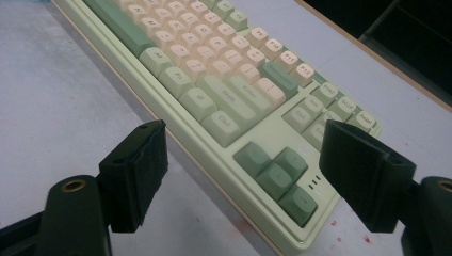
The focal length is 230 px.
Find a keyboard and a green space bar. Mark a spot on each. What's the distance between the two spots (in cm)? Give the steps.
Keyboard: at (245, 104), depth: about 16.6 cm
Green space bar: at (126, 30), depth: about 17.4 cm
Difference across the image: about 10.6 cm
Depth difference = 17.4 - 16.6 = 0.8 cm
Distance = sqrt(difference across the image^2 + depth difference^2) = sqrt(10.6^2 + 0.8^2) = 10.6 cm
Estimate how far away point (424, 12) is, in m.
1.20
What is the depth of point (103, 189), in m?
0.07
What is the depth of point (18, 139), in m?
0.13
